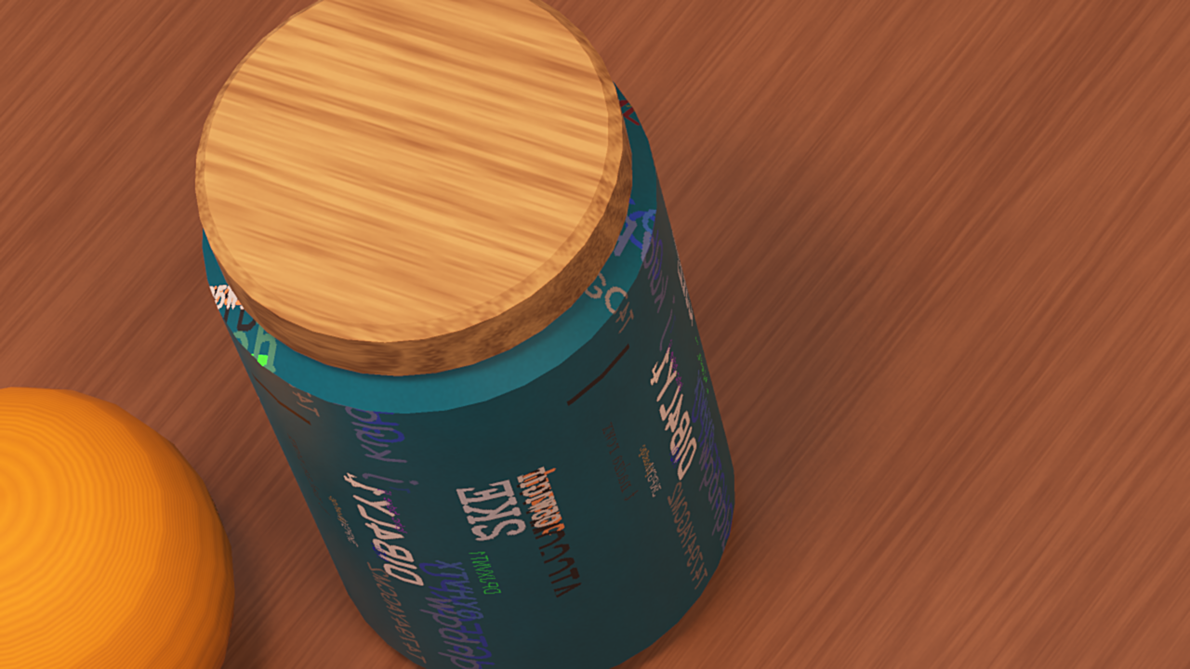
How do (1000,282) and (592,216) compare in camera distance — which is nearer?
(592,216)

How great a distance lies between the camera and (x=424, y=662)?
0.772 metres

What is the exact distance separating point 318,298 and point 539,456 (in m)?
0.053

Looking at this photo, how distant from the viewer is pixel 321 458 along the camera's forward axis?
2.321ft

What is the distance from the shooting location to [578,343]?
2.230ft

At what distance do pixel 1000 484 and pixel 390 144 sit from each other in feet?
0.523

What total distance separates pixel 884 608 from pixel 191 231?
0.538 ft

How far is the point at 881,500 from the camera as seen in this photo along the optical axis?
0.784 m

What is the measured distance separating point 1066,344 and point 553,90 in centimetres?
15.4

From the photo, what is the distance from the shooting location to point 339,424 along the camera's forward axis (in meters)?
0.688

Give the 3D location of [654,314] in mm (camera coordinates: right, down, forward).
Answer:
(10, -3, 699)

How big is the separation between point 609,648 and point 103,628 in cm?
9.4

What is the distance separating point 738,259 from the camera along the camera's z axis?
2.672ft

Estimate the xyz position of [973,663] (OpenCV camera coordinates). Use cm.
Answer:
(6.9, 6.0, 76.5)

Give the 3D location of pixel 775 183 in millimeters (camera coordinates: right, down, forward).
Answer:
(35, -30, 822)

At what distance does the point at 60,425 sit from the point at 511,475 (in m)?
0.092

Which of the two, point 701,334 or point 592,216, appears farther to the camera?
point 701,334

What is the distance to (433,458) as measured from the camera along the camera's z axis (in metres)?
0.692

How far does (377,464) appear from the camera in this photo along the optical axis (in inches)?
27.45

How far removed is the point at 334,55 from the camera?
69.1 cm
